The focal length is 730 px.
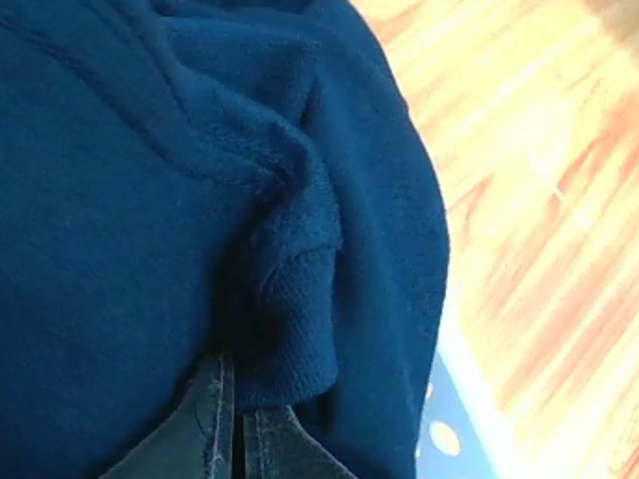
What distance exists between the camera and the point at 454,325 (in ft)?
0.870

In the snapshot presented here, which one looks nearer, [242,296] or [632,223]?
[242,296]

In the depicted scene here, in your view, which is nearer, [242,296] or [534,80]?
[242,296]

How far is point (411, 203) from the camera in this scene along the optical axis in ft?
0.491

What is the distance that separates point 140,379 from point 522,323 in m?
0.192

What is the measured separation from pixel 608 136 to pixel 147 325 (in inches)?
10.43

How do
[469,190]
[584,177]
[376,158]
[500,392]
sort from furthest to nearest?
[584,177], [469,190], [500,392], [376,158]

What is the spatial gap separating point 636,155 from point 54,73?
0.278 meters

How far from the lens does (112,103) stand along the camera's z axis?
12.6cm

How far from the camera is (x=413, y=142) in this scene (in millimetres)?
153

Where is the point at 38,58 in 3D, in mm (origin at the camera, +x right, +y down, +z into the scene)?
(-49, -32, 124)

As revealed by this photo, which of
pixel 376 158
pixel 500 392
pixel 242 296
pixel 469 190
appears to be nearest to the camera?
pixel 242 296

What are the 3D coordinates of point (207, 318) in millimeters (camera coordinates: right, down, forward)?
(-20, 14, 127)

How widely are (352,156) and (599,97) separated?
0.229 m

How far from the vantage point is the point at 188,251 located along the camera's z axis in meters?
0.126

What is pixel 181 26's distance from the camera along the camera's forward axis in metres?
0.137

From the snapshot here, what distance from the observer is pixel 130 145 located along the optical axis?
12.6 cm

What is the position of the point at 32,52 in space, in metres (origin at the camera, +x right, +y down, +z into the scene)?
(-0.050, -0.033, 0.124)

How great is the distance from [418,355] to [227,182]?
0.054 metres

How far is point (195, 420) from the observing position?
0.104m

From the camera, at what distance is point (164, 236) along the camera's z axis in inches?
4.90

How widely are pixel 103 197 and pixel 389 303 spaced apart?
2.17 inches
